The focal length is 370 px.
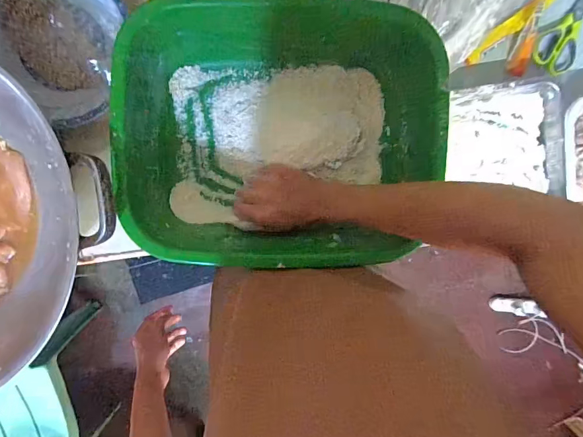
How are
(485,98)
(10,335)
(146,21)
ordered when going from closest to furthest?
(146,21), (10,335), (485,98)

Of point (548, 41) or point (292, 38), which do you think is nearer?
point (292, 38)

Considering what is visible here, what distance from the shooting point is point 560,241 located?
295 mm

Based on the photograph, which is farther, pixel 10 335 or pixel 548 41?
pixel 548 41

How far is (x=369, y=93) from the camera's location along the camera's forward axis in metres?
0.54

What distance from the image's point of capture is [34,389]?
1.01 m

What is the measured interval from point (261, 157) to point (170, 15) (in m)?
0.20

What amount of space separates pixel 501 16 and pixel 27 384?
1.43 meters

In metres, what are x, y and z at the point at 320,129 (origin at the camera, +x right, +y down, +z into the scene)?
(0.039, -0.124, 0.508)

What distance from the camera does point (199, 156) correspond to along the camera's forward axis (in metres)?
0.53

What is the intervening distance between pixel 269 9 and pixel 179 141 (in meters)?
0.21

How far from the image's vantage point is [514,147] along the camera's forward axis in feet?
2.32

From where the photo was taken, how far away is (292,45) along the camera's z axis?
1.664 feet

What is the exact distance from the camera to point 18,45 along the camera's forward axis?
0.48 meters

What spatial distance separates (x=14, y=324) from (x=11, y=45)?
14.53 inches

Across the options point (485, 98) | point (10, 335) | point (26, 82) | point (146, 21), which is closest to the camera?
point (146, 21)

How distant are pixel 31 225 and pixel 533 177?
2.762ft

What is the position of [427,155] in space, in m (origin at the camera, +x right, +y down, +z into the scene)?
(0.167, -0.077, 0.455)

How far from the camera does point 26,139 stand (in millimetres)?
456

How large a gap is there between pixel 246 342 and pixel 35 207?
1.202 ft

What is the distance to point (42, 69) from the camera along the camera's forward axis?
0.49m

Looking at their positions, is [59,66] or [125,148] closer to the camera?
[125,148]

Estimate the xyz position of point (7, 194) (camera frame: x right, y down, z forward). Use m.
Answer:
(-0.388, -0.033, 0.490)
